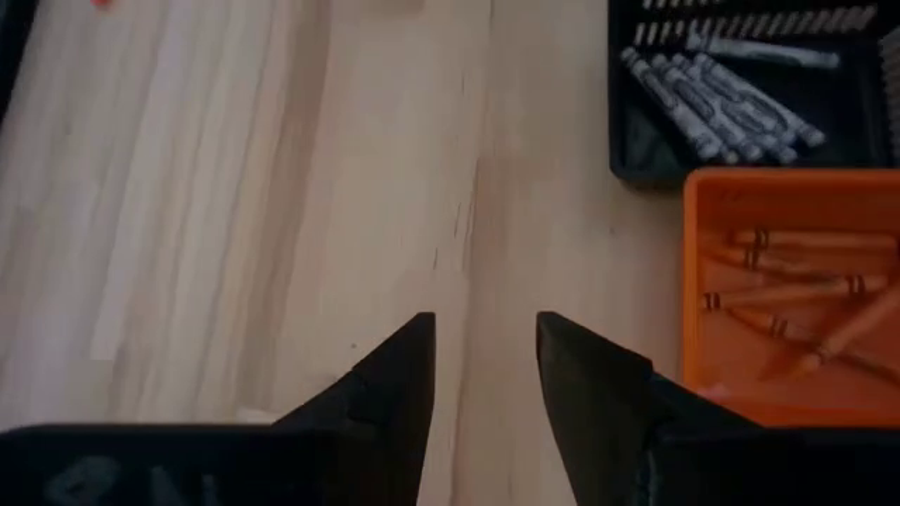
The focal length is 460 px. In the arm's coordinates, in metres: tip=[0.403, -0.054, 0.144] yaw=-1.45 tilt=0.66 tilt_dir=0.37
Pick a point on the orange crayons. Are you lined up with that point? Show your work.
Orange crayons: at (788, 287)
Where the gripper would land if lowered straight down: (524, 366)
Error right in the image ≈ 0.133 m
Error up in the image ≈ 0.036 m
Image right, in the arm's axes = (cos(yaw), sin(yaw)) = (cos(-1.45), sin(-1.45)) = (0.121, -0.993)
Image up, in the arm's axes = (-sin(yaw), cos(yaw)) = (0.993, 0.121)
Move = error right × image right + error up × image up = 0.133 × (0.121, -0.993) + 0.036 × (0.993, 0.121) = (0.052, -0.128) m
New position = tip + move = (0.403, -0.054) + (0.052, -0.128) = (0.455, -0.182) m
Length of the move = √(0.052² + (-0.128)²) = 0.138 m
Lined up (within 0.02 m)? 0.138 ≥ 0.02, so no
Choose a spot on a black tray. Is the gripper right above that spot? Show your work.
Black tray: at (634, 155)
Where the gripper would land if lowered straight down: (524, 366)
Error right in the image ≈ 0.067 m
Error up in the image ≈ 0.115 m
Image right, in the arm's axes = (cos(yaw), sin(yaw)) = (cos(-1.45), sin(-1.45)) = (0.121, -0.993)
Image up, in the arm's axes = (-sin(yaw), cos(yaw)) = (0.993, 0.121)
Move = error right × image right + error up × image up = 0.067 × (0.121, -0.993) + 0.115 × (0.993, 0.121) = (0.122, -0.053) m
New position = tip + move = (0.403, -0.054) + (0.122, -0.053) = (0.525, -0.107) m
Length of the move = √(0.122² + (-0.053)²) = 0.133 m
Lined up (within 0.02 m)? 0.133 ≥ 0.02, so no
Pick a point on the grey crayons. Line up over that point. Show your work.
Grey crayons: at (724, 97)
Where the gripper would land if lowered straight down: (524, 366)
Error right in the image ≈ 0.116 m
Error up in the image ≈ 0.140 m
Image right, in the arm's axes = (cos(yaw), sin(yaw)) = (cos(-1.45), sin(-1.45)) = (0.121, -0.993)
Image up, in the arm's axes = (-sin(yaw), cos(yaw)) = (0.993, 0.121)
Move = error right × image right + error up × image up = 0.116 × (0.121, -0.993) + 0.140 × (0.993, 0.121) = (0.153, -0.098) m
New position = tip + move = (0.403, -0.054) + (0.153, -0.098) = (0.556, -0.152) m
Length of the move = √(0.153² + (-0.098)²) = 0.182 m
Already lined up (within 0.02 m)? 0.182 ≥ 0.02, so no
